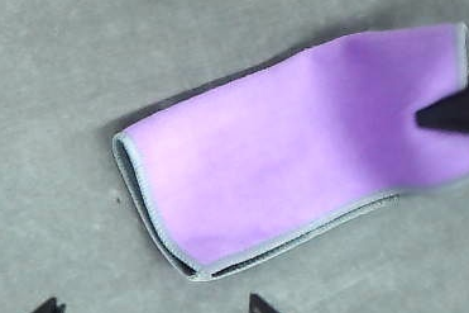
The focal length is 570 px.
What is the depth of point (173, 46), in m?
0.38
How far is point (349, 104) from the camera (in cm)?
39.6
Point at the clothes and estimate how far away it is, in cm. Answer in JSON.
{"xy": [290, 155], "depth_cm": 37.7}
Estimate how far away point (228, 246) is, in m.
0.35
